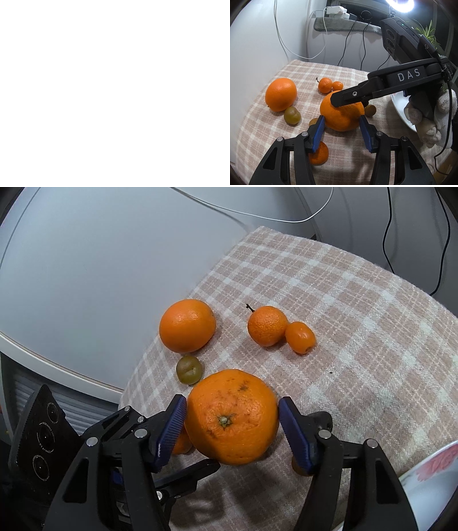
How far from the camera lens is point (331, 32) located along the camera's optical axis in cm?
36.6

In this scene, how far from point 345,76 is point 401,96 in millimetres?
190

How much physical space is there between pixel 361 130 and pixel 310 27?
0.51 m

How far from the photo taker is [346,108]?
115 mm

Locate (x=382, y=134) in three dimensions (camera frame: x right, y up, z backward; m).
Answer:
(0.039, -0.039, -0.072)

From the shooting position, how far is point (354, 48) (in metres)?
0.42

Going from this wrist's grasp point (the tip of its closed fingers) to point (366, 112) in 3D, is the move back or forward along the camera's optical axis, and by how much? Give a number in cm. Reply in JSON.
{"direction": "forward", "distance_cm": 4.4}

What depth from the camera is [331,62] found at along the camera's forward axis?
1.629 ft

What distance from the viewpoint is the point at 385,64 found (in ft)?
1.51

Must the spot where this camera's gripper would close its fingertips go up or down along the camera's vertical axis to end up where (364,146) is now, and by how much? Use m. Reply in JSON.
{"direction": "down", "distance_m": 0.056}

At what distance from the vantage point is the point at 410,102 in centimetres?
9.2

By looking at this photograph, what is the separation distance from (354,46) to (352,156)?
0.47 m

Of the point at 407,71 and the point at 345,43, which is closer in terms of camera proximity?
the point at 407,71

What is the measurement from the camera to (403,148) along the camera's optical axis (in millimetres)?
49

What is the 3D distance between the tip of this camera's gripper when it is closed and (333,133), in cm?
3.8

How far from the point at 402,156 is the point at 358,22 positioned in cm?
48.5

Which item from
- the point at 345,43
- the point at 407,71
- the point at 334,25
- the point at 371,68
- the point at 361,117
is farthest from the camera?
the point at 371,68

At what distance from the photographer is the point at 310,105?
179mm

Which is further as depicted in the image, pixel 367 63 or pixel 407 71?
pixel 367 63

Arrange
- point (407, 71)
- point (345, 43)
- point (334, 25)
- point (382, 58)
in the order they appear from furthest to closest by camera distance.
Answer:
point (382, 58) > point (345, 43) > point (334, 25) > point (407, 71)

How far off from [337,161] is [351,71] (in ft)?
0.89

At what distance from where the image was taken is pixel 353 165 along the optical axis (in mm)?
104

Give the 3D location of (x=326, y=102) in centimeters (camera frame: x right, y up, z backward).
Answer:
(-2.3, -1.1, -12.5)

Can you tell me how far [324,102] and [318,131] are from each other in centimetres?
5.0

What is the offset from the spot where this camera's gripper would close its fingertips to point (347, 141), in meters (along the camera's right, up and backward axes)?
(0.010, -0.045, -0.005)

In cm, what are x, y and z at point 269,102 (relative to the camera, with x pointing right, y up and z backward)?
(-13.5, -1.5, -12.1)

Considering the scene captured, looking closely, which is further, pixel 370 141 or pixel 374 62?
pixel 374 62
